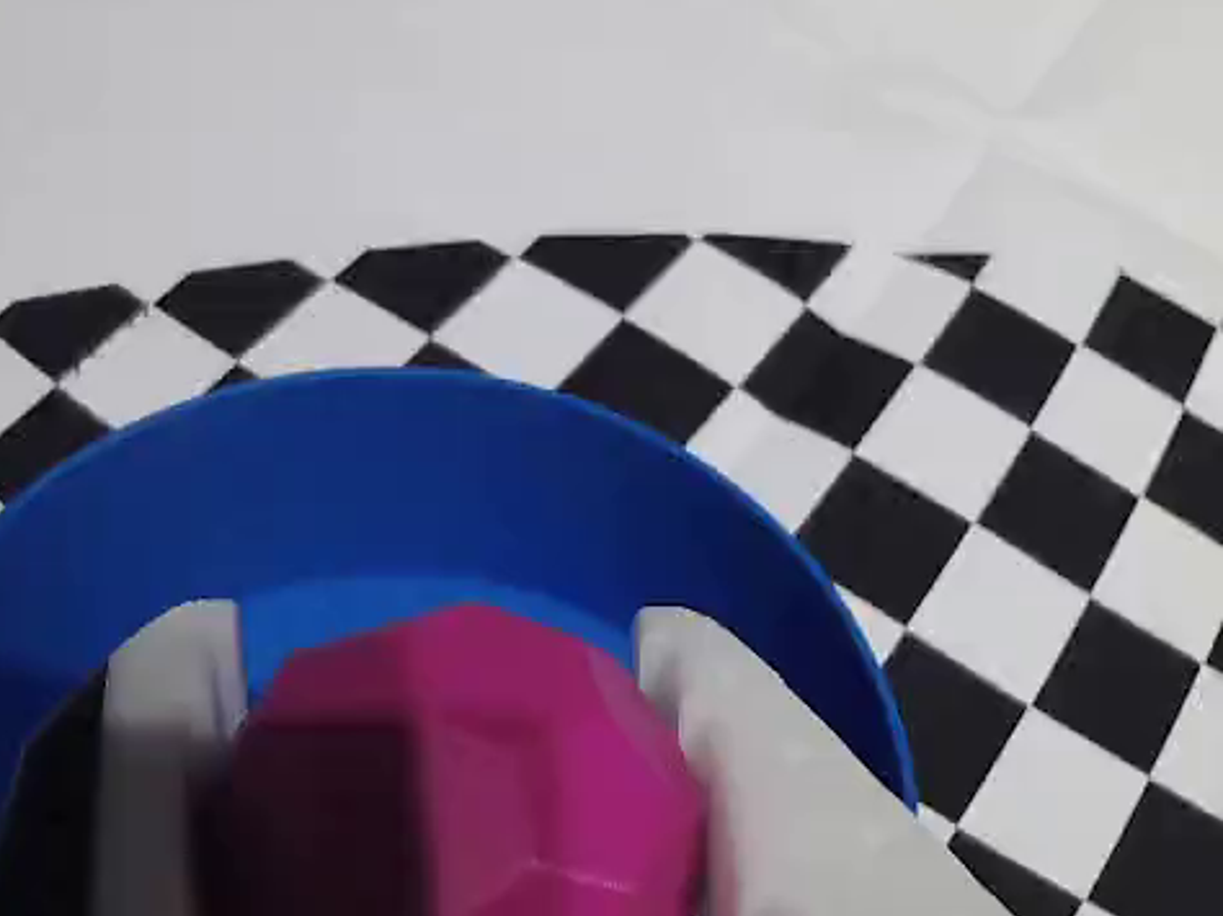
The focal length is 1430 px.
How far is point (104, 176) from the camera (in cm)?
23.6
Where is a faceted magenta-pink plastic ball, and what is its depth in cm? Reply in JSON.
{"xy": [457, 832], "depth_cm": 7.9}
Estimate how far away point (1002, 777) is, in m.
0.162
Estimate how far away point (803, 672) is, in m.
0.142
